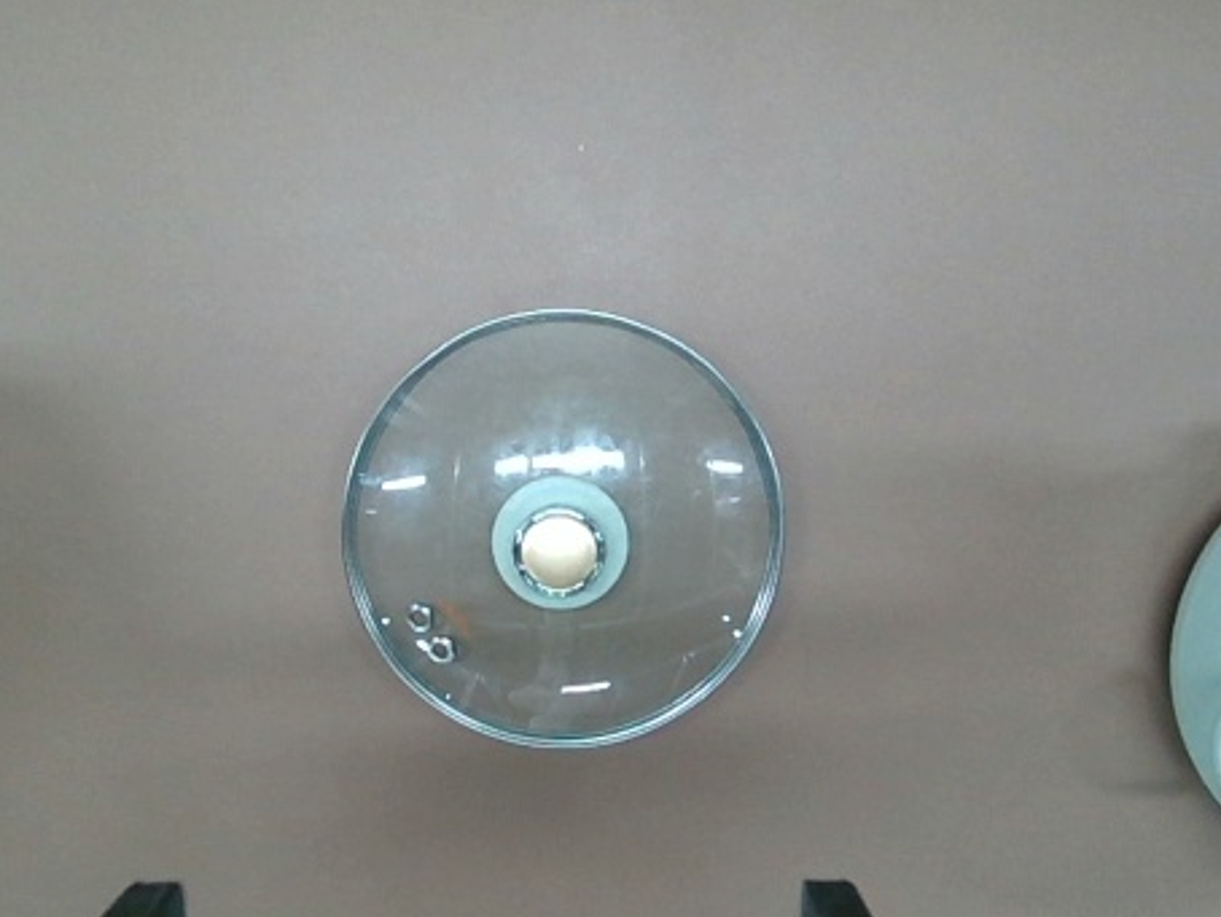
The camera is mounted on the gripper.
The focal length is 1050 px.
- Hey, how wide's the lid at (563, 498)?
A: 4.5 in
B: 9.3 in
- B
